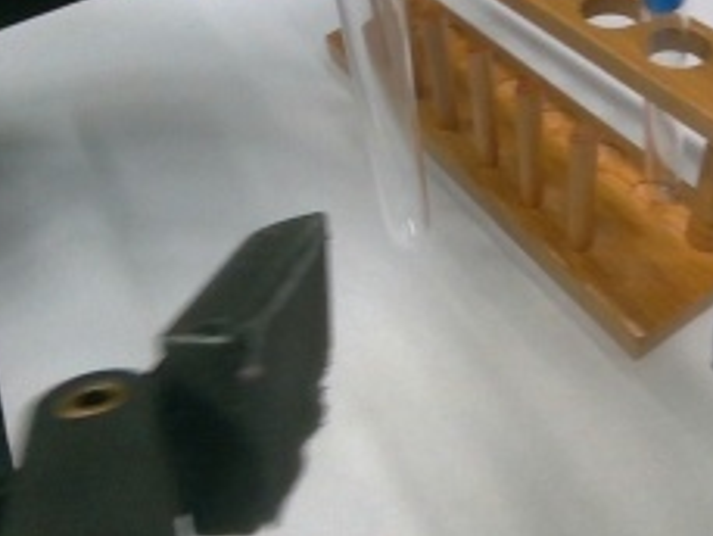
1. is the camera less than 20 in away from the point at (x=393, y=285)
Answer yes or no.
Yes
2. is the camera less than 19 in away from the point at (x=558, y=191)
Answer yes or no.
Yes
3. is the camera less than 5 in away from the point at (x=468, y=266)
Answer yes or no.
No
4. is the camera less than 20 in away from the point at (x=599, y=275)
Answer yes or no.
Yes
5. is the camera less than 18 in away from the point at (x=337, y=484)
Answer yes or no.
Yes
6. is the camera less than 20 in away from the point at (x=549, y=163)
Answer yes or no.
Yes
